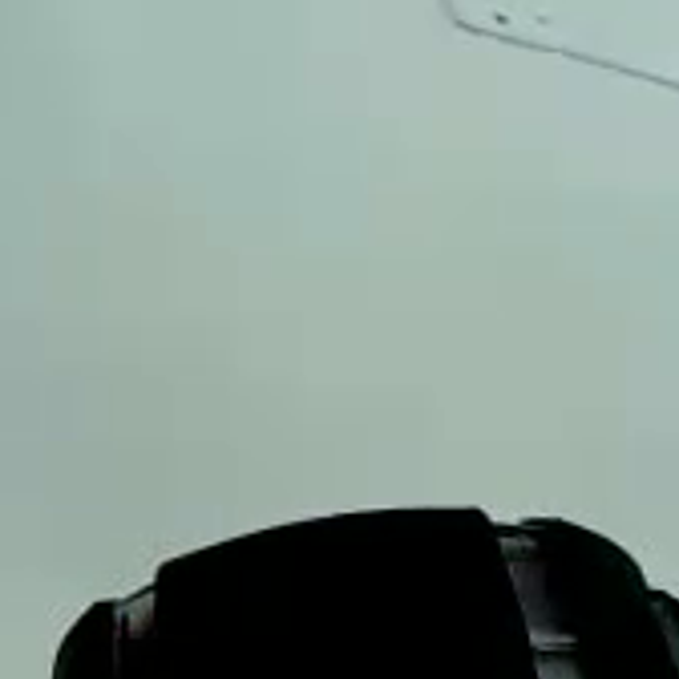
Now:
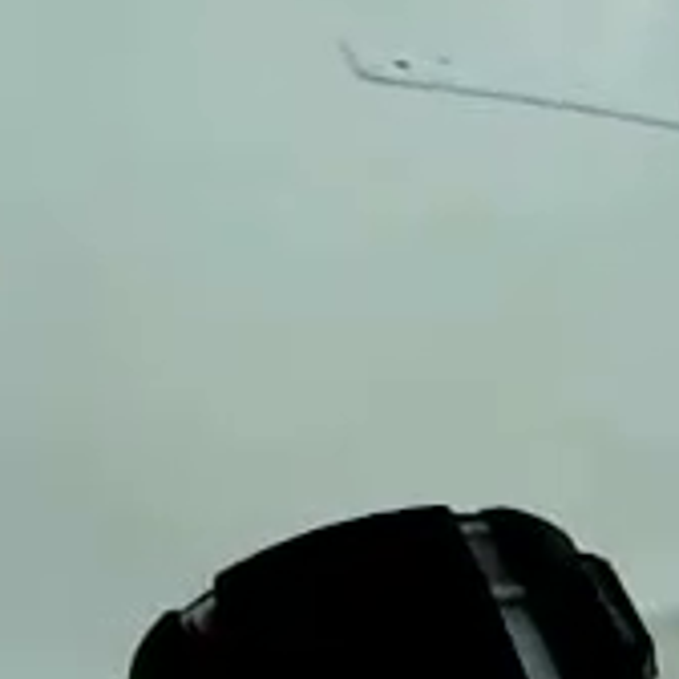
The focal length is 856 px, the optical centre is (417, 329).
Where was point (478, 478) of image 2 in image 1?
[529, 486]
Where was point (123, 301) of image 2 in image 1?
[162, 230]
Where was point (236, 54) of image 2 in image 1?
out of view
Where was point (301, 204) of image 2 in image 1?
[374, 150]
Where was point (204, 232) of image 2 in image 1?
[264, 168]
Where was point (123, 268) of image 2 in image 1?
[168, 196]
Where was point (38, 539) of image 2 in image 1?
[21, 483]
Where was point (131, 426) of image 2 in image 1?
[148, 368]
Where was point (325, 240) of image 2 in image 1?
[396, 191]
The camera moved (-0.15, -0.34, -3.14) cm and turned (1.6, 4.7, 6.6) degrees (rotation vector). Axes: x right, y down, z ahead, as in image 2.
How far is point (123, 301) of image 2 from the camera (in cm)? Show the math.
Same point in image 1: (162, 230)
Lens distortion: too large to triangulate
Estimated depth ≈ 27.6 cm
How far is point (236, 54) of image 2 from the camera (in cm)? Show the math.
Same point in image 1: out of view, so can't triangulate
Estimated depth ≈ 47.3 cm
